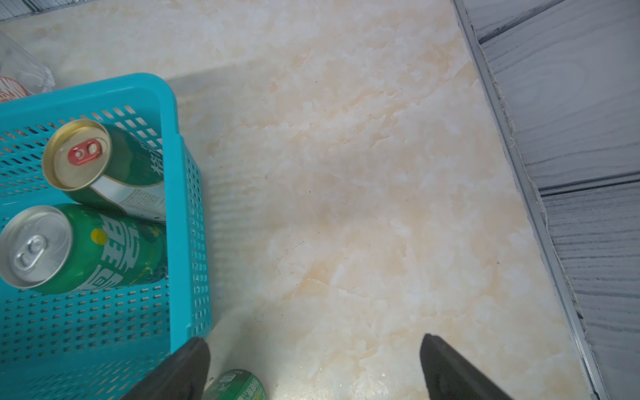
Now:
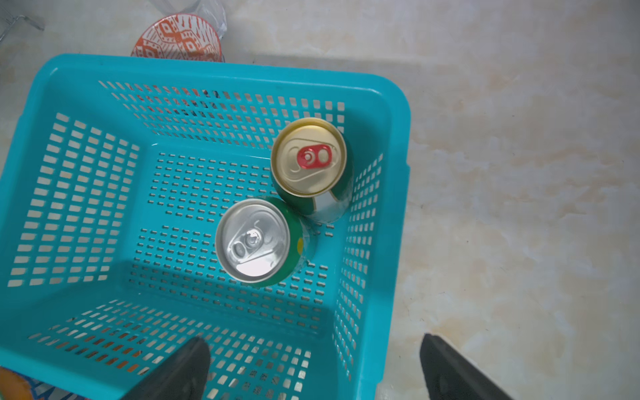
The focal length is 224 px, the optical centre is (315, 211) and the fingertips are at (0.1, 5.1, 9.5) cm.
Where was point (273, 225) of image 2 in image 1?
[55, 224]
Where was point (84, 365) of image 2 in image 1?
out of view
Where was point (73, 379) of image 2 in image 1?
out of view
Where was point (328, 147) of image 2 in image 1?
[95, 139]
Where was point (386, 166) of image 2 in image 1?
[162, 142]
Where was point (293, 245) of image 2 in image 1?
[81, 234]
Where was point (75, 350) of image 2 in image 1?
out of view
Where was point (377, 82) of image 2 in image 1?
[140, 78]
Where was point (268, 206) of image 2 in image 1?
[48, 210]
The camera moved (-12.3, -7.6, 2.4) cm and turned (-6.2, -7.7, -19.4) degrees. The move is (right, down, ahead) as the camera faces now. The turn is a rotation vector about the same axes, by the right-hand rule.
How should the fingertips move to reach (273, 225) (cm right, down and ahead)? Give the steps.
Match in image 1: (55, 224)
Lens distortion: small
Corrected for the turn = (55, 224) rotated by (6.2, 7.7, 19.4) degrees = (125, 127)
Parallax in x = 125 − 273 = -148 px
Pixels from centre = 125 − 315 = -190 px
Depth = (focal length × move right − pixels from centre × move ahead) / parallax = (224 × (-12.3) − (-190) × 2.4) / (-148) = (-2755.2 − (-456)) / (-148) = -2299.2 / (-148) = 15.5 cm
Right of the camera = (x − centre x) × depth / focal length = (273 − 315) × 15.5 / 224 = -2.9 cm
Down from the camera = (y − centre y) × depth / focal length = (225 − 211) × 15.5 / 224 = 1.0 cm
From the fingertips = (right, down, depth) − fingertips = (-2.9, 1.0, 15.5) − (0.1, 5.1, 9.5) = (-3.0, -4.1, 6.0) cm
Between the fingers? no
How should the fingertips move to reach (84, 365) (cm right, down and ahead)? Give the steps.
Match in image 1: out of view, so can't triangulate
Depth ≈ 18.2 cm
Right of the camera ≈ -18.9 cm
Down from the camera ≈ 11.7 cm
From the fingertips = (right, down, depth) − fingertips = (-18.9, 11.7, 18.2) − (0.1, 5.1, 9.5) = (-19.0, 6.6, 8.7) cm
Between the fingers? no
